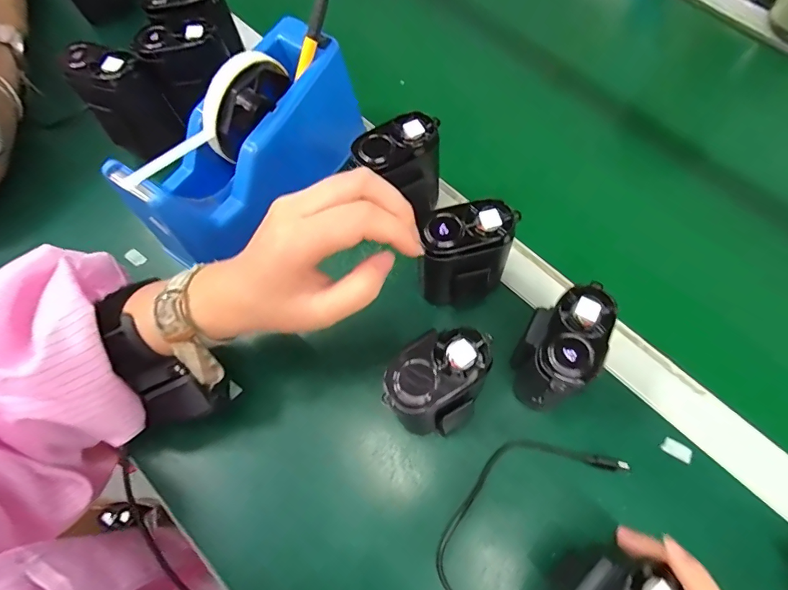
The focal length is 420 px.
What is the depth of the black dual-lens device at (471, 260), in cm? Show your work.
Edges: (470, 201), (470, 306)
Actual size ≈ 7.9 cm
Apparent size = 306 - 201 = 105 px
Depth = focal length · actual size / apparent size = 420 · 7.9 / 105 = 31.6 cm
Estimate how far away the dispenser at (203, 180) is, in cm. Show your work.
Edges: (137, 218), (342, 51)
Actual size ≈ 20.6 cm
Apparent size = √((342 - 137)² + (218 - 51)²) = 264 px
Depth = focal length · actual size / apparent size = 420 · 20.6 / 264 = 32.8 cm
